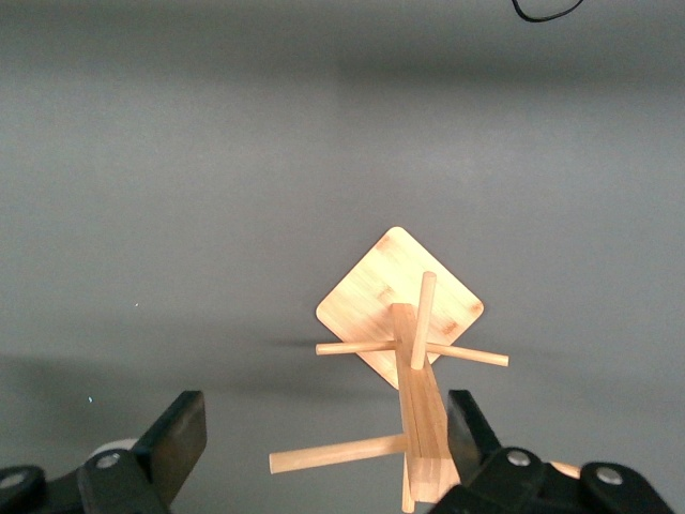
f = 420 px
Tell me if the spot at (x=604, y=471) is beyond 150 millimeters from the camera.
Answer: no
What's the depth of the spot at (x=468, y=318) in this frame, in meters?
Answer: 0.534
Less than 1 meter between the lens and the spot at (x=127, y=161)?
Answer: yes
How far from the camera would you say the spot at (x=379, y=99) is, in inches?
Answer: 20.5
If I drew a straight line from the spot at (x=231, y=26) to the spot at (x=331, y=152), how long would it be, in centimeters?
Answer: 20.4
